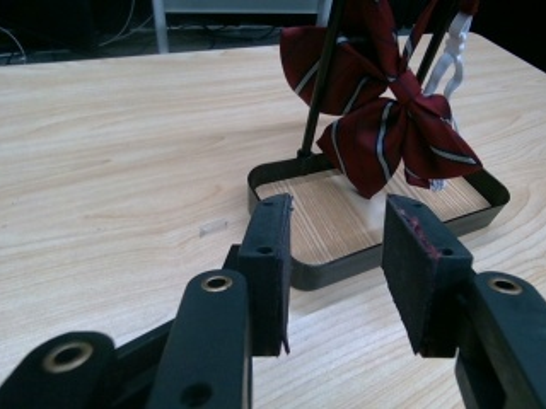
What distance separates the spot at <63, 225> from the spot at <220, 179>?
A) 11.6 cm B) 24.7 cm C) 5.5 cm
A)
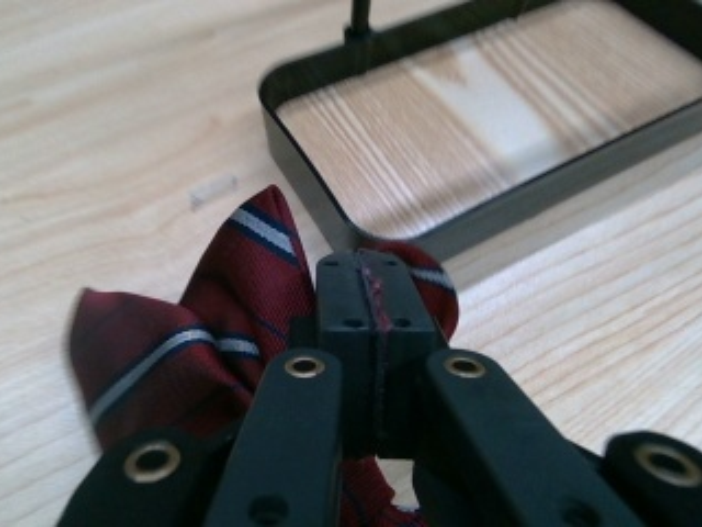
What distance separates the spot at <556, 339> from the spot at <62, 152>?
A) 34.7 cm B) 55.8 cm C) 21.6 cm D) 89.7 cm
C)
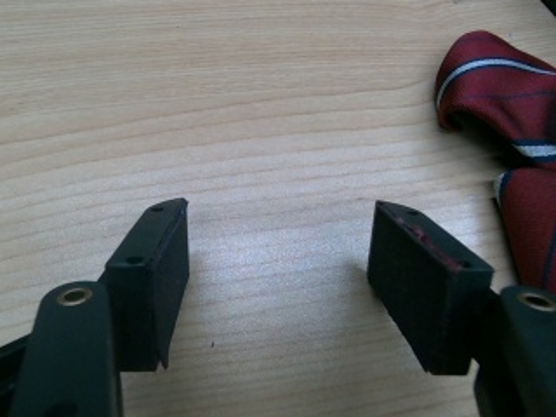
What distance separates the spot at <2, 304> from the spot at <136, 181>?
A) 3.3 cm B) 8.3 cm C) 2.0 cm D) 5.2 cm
D)
